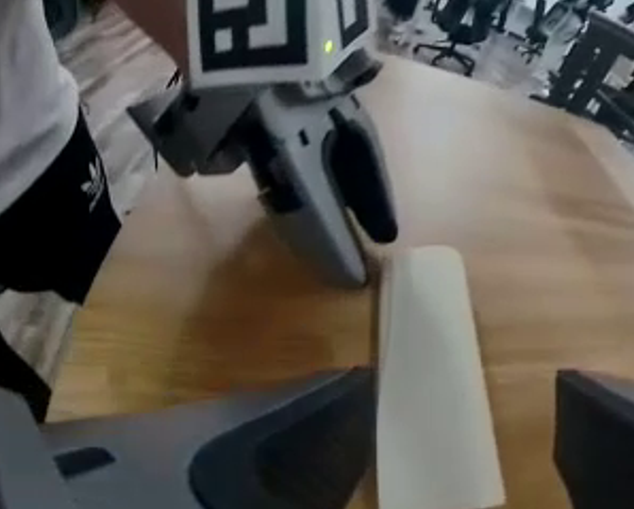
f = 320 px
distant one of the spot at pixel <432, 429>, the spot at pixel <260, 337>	The spot at pixel <260, 337>.
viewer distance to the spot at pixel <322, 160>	17.2 centimeters.
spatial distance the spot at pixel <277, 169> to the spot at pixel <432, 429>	15.7 centimeters.
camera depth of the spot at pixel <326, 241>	18.4 centimeters.
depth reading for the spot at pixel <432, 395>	16.6 centimeters.
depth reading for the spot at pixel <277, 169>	16.6 centimeters.
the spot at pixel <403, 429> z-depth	16.0 centimeters.
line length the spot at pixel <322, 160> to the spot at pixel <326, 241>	4.4 centimeters.
